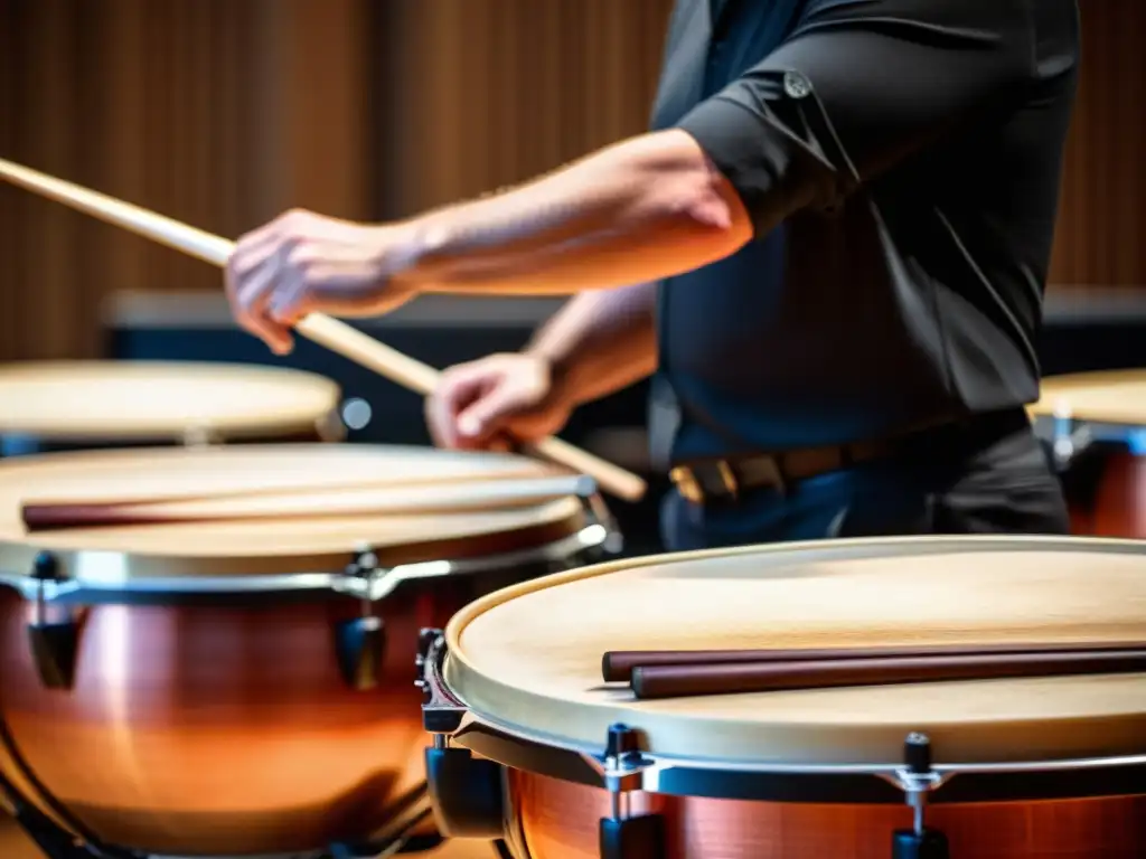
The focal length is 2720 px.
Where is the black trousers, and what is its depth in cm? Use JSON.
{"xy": [895, 492], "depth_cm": 195.7}
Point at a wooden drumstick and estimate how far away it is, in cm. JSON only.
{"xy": [312, 503], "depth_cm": 208.4}
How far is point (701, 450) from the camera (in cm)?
205.4
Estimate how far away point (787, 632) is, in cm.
160.3
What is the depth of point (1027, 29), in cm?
184.0
